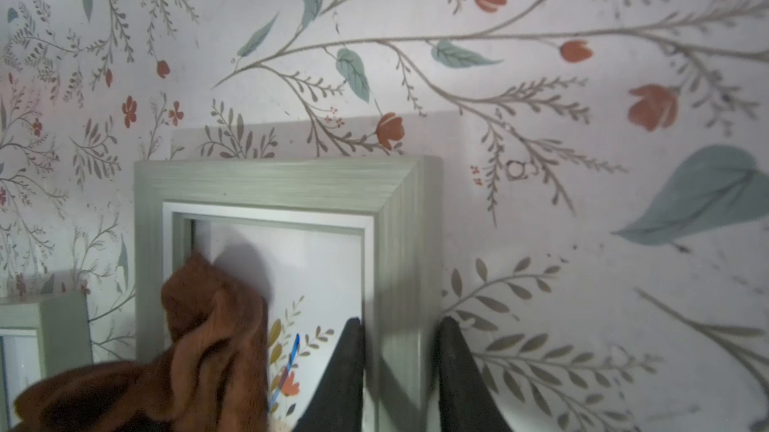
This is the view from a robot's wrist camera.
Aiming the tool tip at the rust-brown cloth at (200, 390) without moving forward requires 8.2 cm to the left and 3.7 cm down.
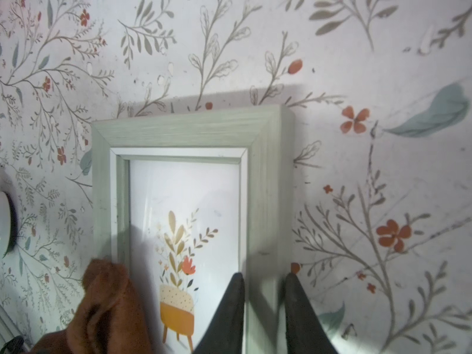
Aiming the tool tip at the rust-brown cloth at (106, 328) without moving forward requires 10.5 cm to the left and 5.6 cm down.
